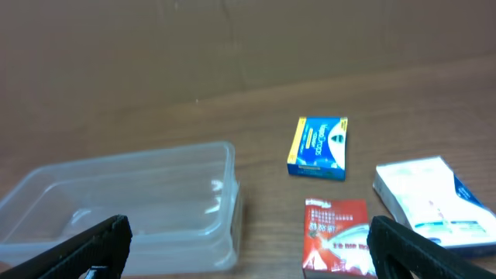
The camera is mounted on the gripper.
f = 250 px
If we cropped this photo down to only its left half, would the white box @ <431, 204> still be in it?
no
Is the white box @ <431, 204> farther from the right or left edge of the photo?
left
